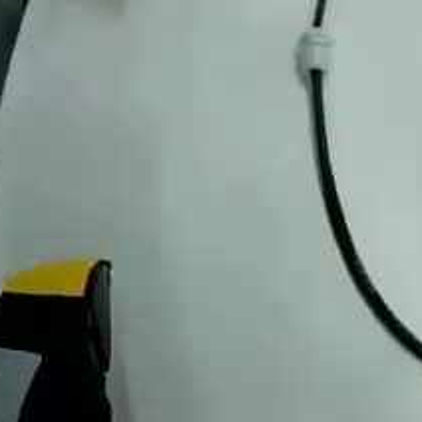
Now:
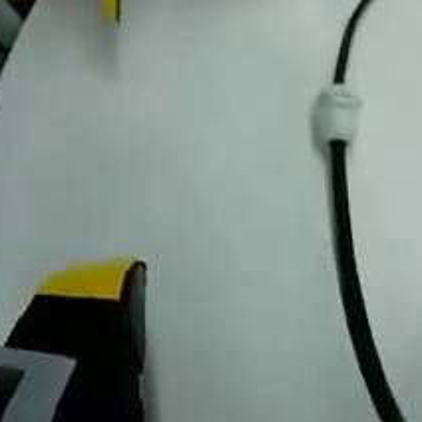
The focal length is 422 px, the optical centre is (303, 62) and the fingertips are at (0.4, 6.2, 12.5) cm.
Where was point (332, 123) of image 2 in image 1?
[311, 56]
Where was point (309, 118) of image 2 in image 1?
[292, 51]
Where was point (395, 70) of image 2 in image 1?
[364, 20]
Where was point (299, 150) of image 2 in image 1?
[286, 80]
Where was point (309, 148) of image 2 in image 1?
[293, 75]
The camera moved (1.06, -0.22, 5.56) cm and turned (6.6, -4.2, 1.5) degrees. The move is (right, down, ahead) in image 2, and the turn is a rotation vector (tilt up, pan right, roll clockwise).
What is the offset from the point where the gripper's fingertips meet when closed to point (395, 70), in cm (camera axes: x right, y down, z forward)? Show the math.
Same point in image 1: (364, 20)
Lens distortion: small
With the camera's turn undone = (364, 20) rotated by (-6.6, 4.2, -1.5) degrees = (395, 67)
Disparity in y = 67 - 70 = -3 px, too small to triangulate
Depth by eye ≈ 25.6 cm
Right of the camera = (x - centre x) * depth / focal length = (395 - 303) * 25.6 / 422 = 5.6 cm
Down from the camera = (y - centre y) * depth / focal length = (70 - 62) * 25.6 / 422 = 0.5 cm
Offset = (right, down, depth) - fingertips = (5.6, 0.5, 25.6) - (0.4, 6.2, 12.5) = (5.2, -5.7, 13.1) cm
Between the fingers? no
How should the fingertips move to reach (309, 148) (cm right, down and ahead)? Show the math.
Same point in image 1: (293, 75)
Lens distortion: too large to triangulate
Depth by eye ≈ 21.2 cm
Right of the camera = (x - centre x) * depth / focal length = (309 - 303) * 21.2 / 422 = 0.3 cm
Down from the camera = (y - centre y) * depth / focal length = (148 - 62) * 21.2 / 422 = 4.3 cm
Offset = (right, down, depth) - fingertips = (0.3, 4.3, 21.2) - (0.4, 6.2, 12.5) = (-0.1, -1.9, 8.7) cm
Between the fingers? no
